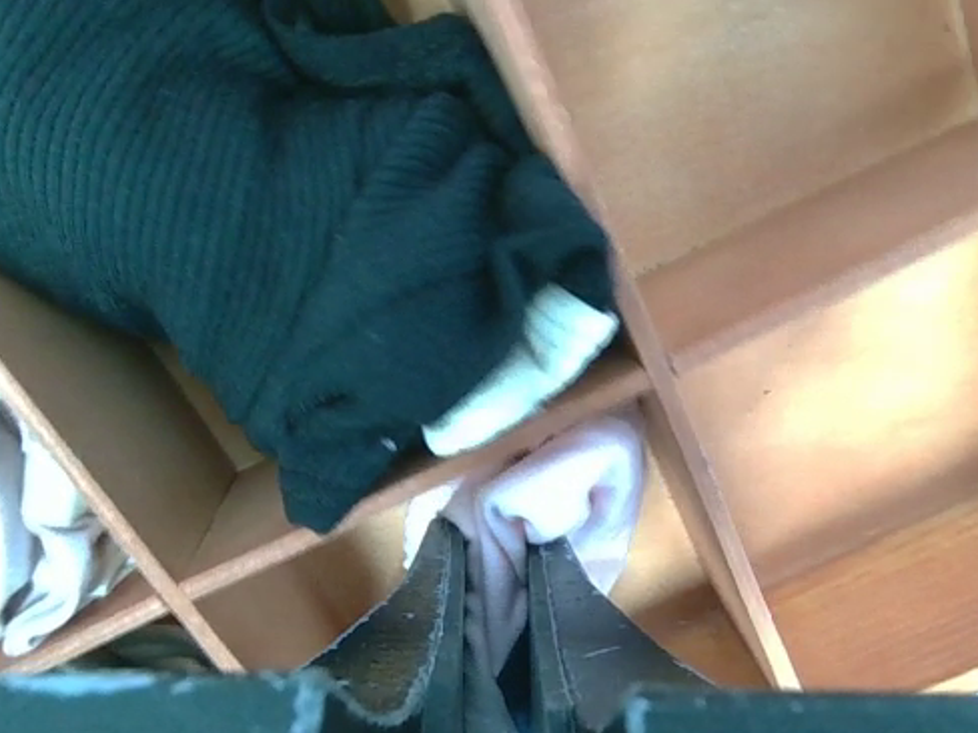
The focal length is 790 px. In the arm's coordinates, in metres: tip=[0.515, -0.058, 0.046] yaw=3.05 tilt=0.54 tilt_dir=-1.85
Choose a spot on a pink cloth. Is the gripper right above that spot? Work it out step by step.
Pink cloth: at (572, 489)
Spot straight below the gripper: (492, 488)
Offset right in the image ≈ 0.012 m
Offset up in the image ≈ 0.014 m
Image right, in the arm's axes = (cos(yaw), sin(yaw)) = (cos(3.05), sin(3.05)) = (-0.996, 0.091)
Image up, in the arm's axes = (-sin(yaw), cos(yaw)) = (-0.091, -0.996)
Move = offset right · image right + offset up · image up = 0.012 · (-0.996, 0.091) + 0.014 · (-0.091, -0.996) = (-0.013, -0.013) m
Target = tip + move = (0.515, -0.058) + (-0.013, -0.013) = (0.502, -0.071) m
Length of the move = √((-0.013)² + (-0.013)²) = 0.018 m
Lined up (within 0.02 m)? 0.018 < 0.02, so yes
